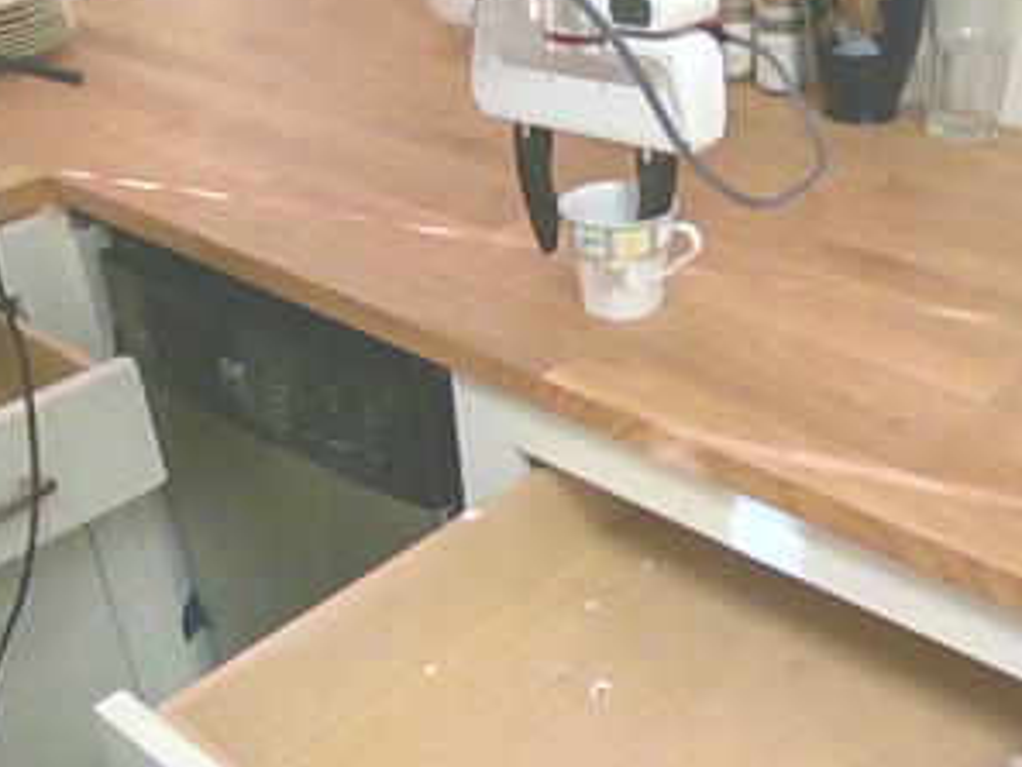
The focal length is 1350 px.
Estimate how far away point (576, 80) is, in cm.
90.9
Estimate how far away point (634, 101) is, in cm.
88.5
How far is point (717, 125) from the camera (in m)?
0.879
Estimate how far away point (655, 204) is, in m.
0.924
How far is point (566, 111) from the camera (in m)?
0.924
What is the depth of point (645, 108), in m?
0.882
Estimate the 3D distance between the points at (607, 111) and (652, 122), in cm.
3.7
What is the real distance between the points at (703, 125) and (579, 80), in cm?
9.9
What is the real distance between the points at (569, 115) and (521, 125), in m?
0.055
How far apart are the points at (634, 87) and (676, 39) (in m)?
0.050
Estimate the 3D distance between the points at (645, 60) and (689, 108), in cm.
4.7
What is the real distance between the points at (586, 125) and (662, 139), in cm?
6.4
